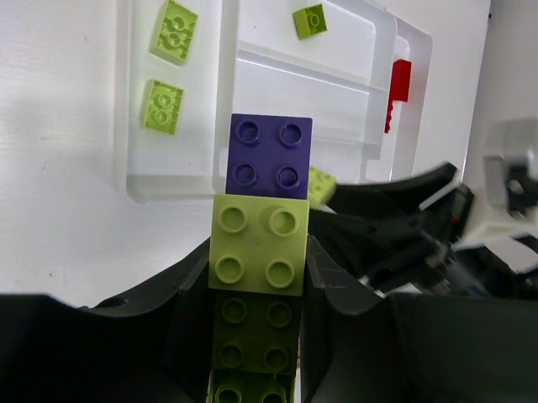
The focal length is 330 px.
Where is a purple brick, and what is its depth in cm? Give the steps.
Location: (269, 155)
Endpoints: (228, 153), (308, 158)
Size in pixels = sqrt((308 - 228)^2 + (158 - 153)^2) = 80 px
Actual size: about 3.0 cm
Depth = focal length * actual size / size in pixels = 330 * 3.0 / 80 = 12.4 cm
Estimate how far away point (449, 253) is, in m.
0.22
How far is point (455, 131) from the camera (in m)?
0.70
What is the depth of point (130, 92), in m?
0.32
